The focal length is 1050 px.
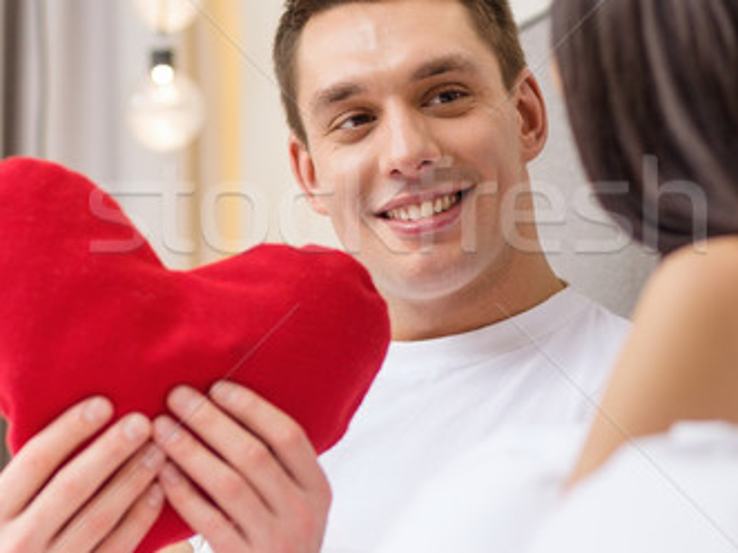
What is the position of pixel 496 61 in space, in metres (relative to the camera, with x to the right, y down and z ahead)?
(0.10, -0.17, 0.80)

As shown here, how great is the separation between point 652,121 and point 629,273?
41cm

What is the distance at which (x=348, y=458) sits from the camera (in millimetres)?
707

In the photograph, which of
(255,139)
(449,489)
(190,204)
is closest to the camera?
(449,489)

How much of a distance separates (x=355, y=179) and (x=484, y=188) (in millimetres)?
96

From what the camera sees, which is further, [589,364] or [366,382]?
[589,364]

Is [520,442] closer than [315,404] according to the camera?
Yes

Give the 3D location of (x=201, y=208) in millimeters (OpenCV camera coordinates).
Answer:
(-257, -105, 1628)

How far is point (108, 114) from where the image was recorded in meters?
1.62

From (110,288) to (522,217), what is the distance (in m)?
0.43

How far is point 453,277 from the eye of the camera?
0.81 metres

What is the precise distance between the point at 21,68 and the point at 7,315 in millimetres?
1210

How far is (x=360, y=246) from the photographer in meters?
0.83

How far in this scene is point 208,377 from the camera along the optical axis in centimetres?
51

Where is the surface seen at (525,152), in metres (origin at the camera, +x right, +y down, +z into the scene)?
(0.12, -0.10, 0.83)

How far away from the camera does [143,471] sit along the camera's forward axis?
520mm

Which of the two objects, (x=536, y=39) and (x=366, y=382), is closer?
(x=366, y=382)

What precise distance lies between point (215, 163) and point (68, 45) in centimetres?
30

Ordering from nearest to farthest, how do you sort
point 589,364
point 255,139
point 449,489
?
1. point 449,489
2. point 589,364
3. point 255,139

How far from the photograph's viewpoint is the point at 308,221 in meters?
1.10

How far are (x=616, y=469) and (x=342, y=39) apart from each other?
53cm

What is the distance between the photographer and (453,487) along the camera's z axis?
14.2 inches

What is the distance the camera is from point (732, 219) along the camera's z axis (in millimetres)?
381
